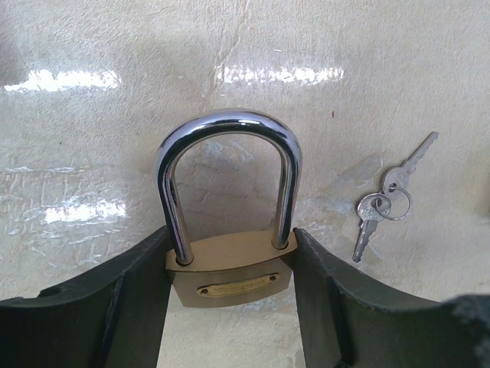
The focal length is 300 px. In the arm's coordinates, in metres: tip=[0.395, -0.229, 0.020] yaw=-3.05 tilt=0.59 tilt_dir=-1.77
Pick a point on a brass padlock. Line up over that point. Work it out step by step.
Brass padlock: at (230, 274)
Going straight down, the gripper lands at: (233, 235)
Error right in the picture ≈ -0.006 m
Error up in the picture ≈ 0.000 m
Picture right, in the arm's axes = (cos(yaw), sin(yaw)) = (cos(-3.05), sin(-3.05)) = (-0.996, -0.091)
Picture up, in the arm's axes = (-sin(yaw), cos(yaw)) = (0.091, -0.996)
Move = error right · picture right + error up · picture up = -0.006 · (-0.996, -0.091) + 0.000 · (0.091, -0.996) = (0.006, 0.001) m
Target = tip + move = (0.395, -0.229) + (0.006, 0.001) = (0.401, -0.228) m
Length of the move = √(0.006² + 0.001²) = 0.006 m
Lined up before the move (within 0.02 m)? 0.006 < 0.02, so yes
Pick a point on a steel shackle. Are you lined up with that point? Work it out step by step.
Steel shackle: at (230, 123)
Going straight down, the gripper lands at: (233, 235)
Error right in the picture ≈ -0.010 m
Error up in the picture ≈ 0.059 m
Picture right, in the arm's axes = (cos(yaw), sin(yaw)) = (cos(-3.05), sin(-3.05)) = (-0.996, -0.091)
Picture up, in the arm's axes = (-sin(yaw), cos(yaw)) = (0.091, -0.996)
Move = error right · picture right + error up · picture up = -0.010 · (-0.996, -0.091) + 0.059 · (0.091, -0.996) = (0.015, -0.058) m
Target = tip + move = (0.395, -0.229) + (0.015, -0.058) = (0.410, -0.287) m
Length of the move = √(0.015² + (-0.058)²) = 0.060 m
Lined up (within 0.02 m)? 0.060 ≥ 0.02, so no
